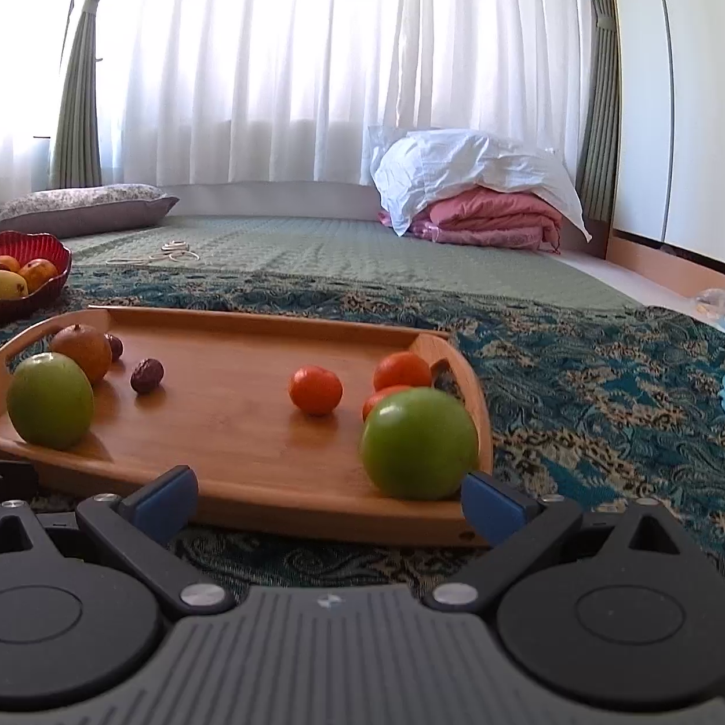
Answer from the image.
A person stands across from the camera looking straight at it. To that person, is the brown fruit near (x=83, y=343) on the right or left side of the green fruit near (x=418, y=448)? right
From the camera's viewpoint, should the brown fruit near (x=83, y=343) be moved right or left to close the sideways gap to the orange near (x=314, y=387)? right
